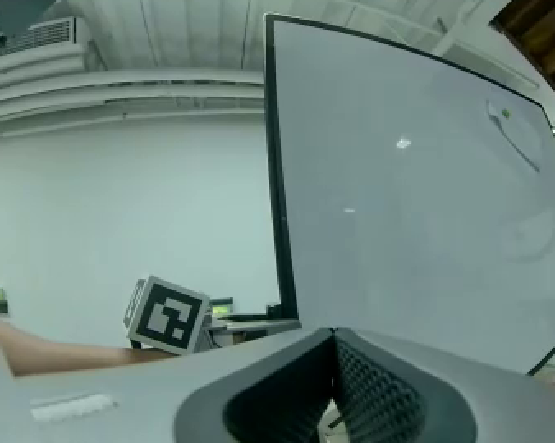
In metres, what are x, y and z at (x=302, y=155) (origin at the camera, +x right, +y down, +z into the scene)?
(0.038, -0.105, 0.381)

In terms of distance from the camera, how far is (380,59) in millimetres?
469

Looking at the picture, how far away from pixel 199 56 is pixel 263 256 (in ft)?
5.417

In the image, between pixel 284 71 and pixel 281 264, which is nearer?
pixel 281 264

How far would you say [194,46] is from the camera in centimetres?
166.4

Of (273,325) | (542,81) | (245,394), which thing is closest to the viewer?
(245,394)

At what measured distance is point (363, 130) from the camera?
16.24 inches

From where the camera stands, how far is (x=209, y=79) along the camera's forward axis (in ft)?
5.228

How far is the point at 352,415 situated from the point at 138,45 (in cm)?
233.7

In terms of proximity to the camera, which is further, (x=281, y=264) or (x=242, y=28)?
(x=242, y=28)

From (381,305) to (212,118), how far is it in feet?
6.875

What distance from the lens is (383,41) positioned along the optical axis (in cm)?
49.0

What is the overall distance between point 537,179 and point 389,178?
23.26 inches

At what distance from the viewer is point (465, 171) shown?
1.431 ft

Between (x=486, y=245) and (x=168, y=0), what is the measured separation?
81.58 inches

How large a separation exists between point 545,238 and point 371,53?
700 millimetres

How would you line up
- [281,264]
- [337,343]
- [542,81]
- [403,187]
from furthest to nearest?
[542,81]
[403,187]
[281,264]
[337,343]

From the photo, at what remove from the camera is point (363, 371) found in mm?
82

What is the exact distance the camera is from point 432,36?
134.3 cm

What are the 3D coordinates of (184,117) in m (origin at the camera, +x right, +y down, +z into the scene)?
(-0.810, -0.864, 2.012)

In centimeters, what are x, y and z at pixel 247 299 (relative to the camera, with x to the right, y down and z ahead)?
(-22.3, 54.9, 175.2)

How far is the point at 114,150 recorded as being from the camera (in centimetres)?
187.4

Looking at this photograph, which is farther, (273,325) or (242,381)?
(273,325)
